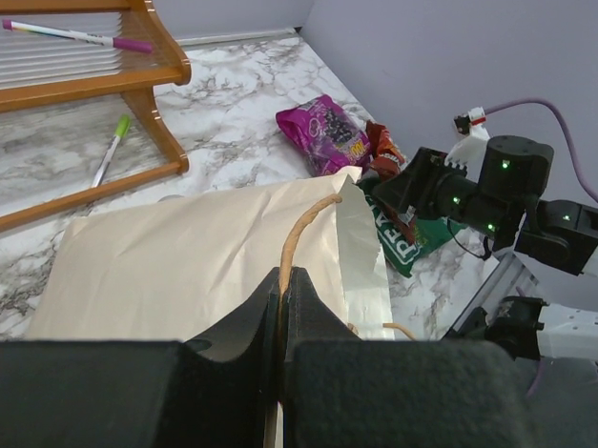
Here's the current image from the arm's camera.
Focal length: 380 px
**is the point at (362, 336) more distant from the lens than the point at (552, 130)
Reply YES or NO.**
NO.

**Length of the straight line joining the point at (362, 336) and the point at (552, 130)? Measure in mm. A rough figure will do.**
Approximately 568 mm.

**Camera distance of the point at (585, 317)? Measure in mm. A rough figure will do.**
Approximately 485 mm.

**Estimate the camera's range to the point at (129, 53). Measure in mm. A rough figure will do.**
Approximately 443 mm.

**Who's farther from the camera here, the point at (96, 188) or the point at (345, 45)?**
The point at (345, 45).

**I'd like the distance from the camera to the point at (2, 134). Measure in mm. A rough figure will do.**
Approximately 487 mm.

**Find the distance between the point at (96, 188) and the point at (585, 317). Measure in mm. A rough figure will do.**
Approximately 660 mm.

